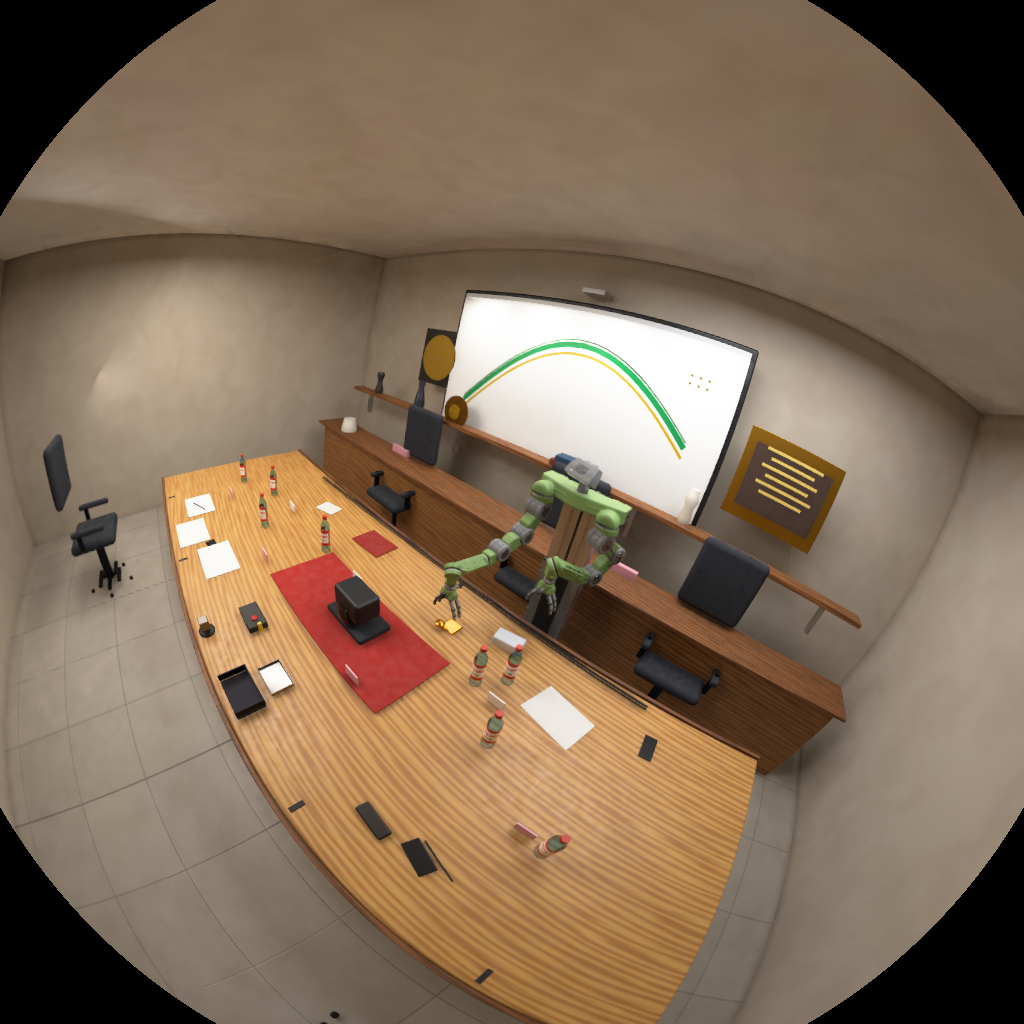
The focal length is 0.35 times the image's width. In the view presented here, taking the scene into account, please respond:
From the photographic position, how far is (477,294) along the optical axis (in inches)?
117.02

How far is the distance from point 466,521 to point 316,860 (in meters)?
2.58

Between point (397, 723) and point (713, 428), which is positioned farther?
point (713, 428)

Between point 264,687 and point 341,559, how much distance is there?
102.8 cm

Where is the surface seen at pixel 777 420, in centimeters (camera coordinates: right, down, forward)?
(192.8, -66.5, 202.9)

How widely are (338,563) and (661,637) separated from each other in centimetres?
214.3

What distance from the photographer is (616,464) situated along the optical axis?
2.63 meters

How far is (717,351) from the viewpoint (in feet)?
6.46

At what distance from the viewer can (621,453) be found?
258.6 cm

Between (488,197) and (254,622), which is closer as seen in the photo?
(254,622)

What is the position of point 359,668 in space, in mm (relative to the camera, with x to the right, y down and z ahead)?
(-690, 708, 1405)

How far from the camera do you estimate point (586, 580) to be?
182.4cm

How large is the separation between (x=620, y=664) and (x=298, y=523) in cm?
257.2

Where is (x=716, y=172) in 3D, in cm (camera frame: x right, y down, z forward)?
(84.8, -140.7, 81.1)

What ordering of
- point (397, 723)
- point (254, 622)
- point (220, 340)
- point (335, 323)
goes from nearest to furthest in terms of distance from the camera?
point (397, 723) < point (254, 622) < point (220, 340) < point (335, 323)

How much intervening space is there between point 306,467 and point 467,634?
96.68 inches

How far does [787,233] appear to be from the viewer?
0.98 m

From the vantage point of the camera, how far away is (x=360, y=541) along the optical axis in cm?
226.7

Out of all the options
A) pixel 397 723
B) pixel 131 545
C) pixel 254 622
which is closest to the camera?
pixel 397 723

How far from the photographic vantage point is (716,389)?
80.60 inches

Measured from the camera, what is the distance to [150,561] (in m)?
2.18

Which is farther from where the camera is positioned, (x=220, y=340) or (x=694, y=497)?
(x=220, y=340)

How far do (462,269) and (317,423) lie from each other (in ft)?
9.47
